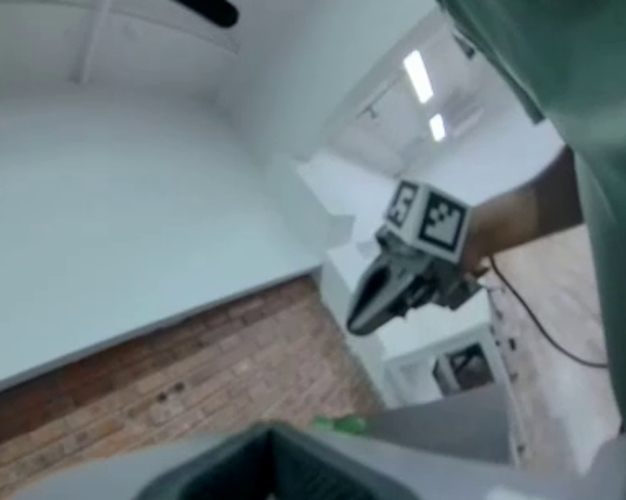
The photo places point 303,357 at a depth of 111cm.
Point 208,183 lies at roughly 119cm from the camera.
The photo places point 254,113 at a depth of 169cm.
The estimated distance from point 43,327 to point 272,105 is 175cm.
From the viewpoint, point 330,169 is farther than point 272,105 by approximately 123cm.
